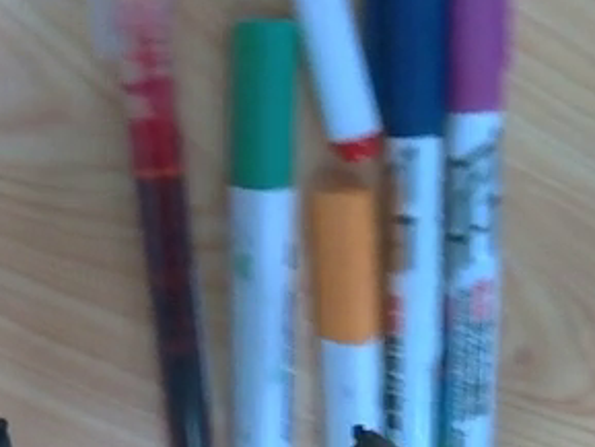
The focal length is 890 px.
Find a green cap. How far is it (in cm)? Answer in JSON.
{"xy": [266, 38], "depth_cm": 15.9}
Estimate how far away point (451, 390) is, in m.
0.18
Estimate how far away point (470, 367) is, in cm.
18.3
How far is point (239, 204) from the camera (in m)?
0.17
